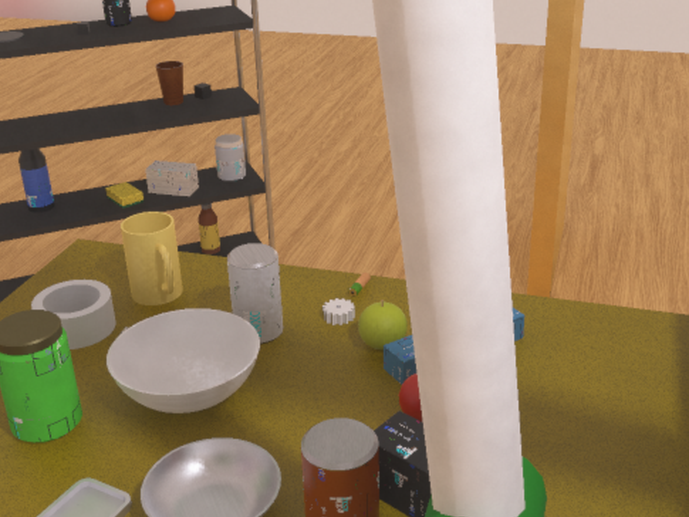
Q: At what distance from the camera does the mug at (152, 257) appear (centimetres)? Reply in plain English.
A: About 126.3 cm.
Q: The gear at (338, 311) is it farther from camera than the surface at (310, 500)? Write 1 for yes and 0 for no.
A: 1
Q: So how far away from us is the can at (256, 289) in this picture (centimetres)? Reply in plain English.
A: 115.7 cm, roughly.
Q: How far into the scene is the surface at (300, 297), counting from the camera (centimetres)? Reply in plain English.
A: 130.5 cm.
